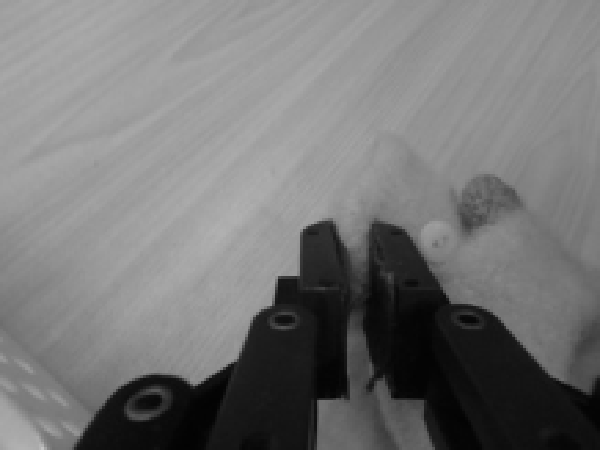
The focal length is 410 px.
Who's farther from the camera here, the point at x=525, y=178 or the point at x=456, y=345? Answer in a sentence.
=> The point at x=525, y=178 is further.
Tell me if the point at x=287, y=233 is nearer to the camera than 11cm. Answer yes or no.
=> no
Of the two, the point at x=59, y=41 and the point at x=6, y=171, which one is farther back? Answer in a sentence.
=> The point at x=59, y=41, it's more distant.
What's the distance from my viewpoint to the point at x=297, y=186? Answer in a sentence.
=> That's 18.5cm.
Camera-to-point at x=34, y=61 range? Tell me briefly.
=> About 20.7cm.
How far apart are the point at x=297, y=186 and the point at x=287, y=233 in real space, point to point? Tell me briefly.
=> About 2.4cm.
